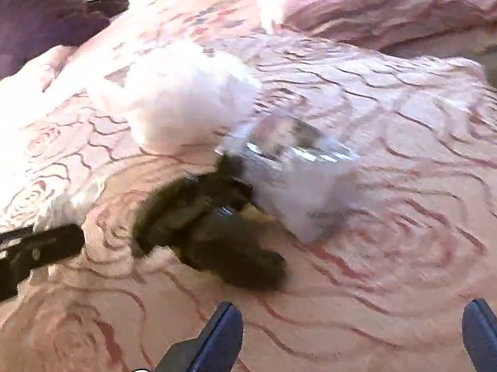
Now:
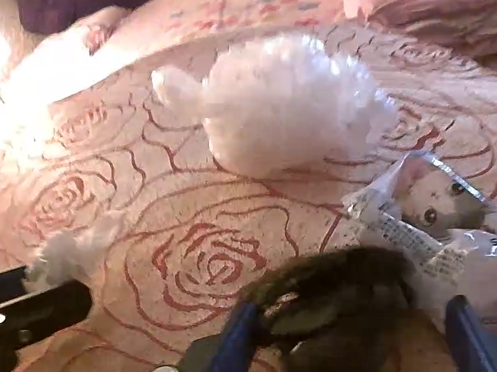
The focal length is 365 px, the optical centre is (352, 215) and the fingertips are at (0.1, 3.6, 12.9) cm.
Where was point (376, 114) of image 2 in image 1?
[248, 92]
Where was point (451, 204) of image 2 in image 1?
[293, 139]
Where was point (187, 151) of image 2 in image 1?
[122, 145]
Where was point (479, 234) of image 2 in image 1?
[302, 150]
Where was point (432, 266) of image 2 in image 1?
[273, 179]
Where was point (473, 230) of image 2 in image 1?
[299, 149]
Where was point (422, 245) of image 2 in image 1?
[266, 167]
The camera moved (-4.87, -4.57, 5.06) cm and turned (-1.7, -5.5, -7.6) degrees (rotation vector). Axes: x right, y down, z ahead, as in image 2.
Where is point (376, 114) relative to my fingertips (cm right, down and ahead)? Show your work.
Same point in image 1: (248, 92)
Lens distortion: too large to triangulate
Depth by eye ≈ 16.3 cm
Right of the camera ≈ 1.1 cm
Down from the camera ≈ -4.7 cm
Offset = (right, down, depth) - fingertips = (1.1, -4.7, 16.3) - (0.1, 3.6, 12.9) = (1.0, -8.3, 3.4) cm
Would closing now pinch that exact spot? no
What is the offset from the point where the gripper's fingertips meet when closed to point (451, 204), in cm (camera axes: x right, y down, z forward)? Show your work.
Same point in image 1: (293, 139)
Lens distortion: small
With the camera's turn undone = (293, 139) rotated by (1.7, 5.5, 7.6) degrees = (339, 124)
Disparity in x = 339 - 451 = -112 px
Pixels from centre = 339 - 352 = -13 px
Depth = (focal length · move right - pixels from centre · move ahead) / disparity = (365 · (-4.87) - (-13) · 5.06) / (-112) = (-1777.55 - (-65.78)) / (-112) = -1711.77 / (-112) = 15.3 cm
Right of the camera ≈ 4.3 cm
Down from the camera ≈ -0.5 cm
Offset = (right, down, depth) - fingertips = (4.3, -0.5, 15.3) - (0.1, 3.6, 12.9) = (4.2, -4.1, 2.4) cm
Would closing now pinch that exact spot? no
